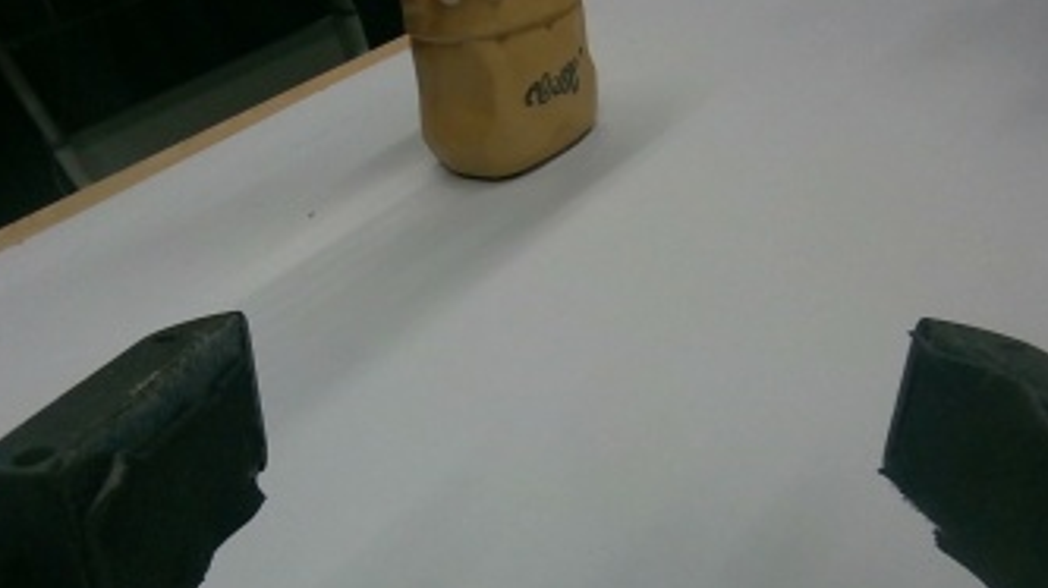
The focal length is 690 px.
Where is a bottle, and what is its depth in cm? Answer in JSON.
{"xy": [505, 67], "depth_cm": 27.4}
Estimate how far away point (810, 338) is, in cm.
19.9
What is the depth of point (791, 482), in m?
0.16
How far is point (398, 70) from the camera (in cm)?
45.6
